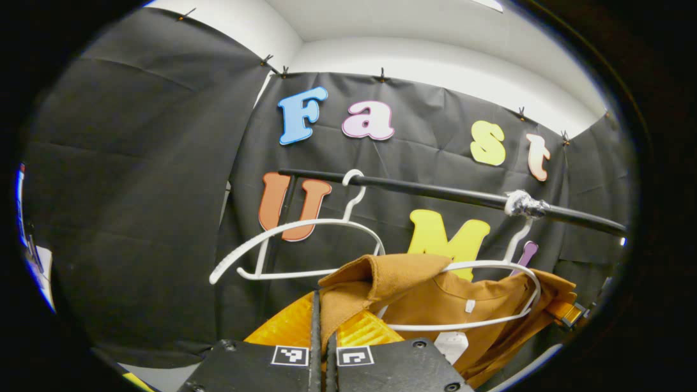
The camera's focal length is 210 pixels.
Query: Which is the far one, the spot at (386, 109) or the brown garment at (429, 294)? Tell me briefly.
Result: I'd go with the spot at (386, 109).
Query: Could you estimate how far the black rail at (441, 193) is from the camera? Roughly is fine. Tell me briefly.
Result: Depth: 23 centimetres.
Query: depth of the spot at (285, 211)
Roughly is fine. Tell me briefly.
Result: Its depth is about 39 centimetres.
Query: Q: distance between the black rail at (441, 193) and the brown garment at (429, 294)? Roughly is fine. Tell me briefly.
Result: Close to 13 centimetres.
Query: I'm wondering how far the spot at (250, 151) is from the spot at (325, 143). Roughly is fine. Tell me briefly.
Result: About 34 centimetres apart.
